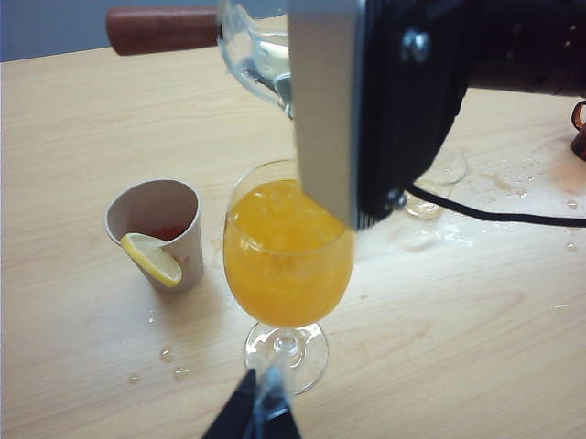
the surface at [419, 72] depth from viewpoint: 10 cm
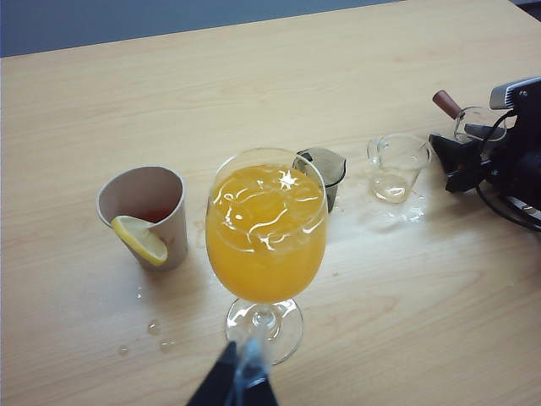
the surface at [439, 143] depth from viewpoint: 49 cm
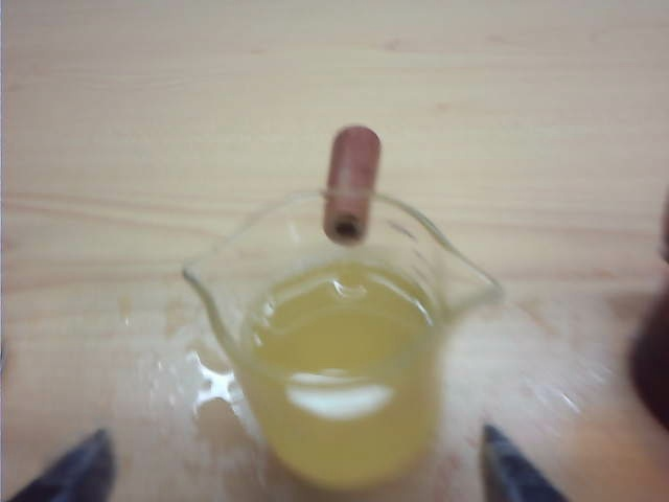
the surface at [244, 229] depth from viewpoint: 21 cm
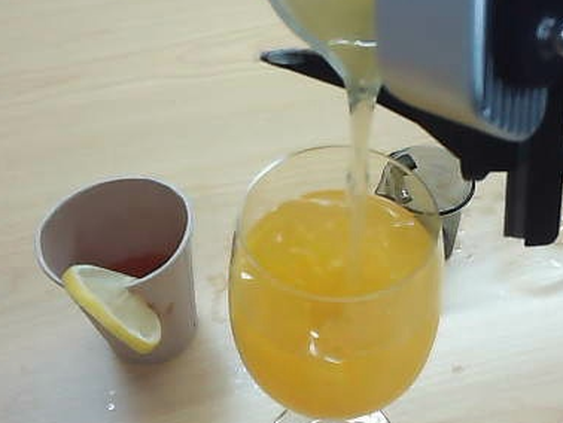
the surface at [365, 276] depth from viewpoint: 21 cm
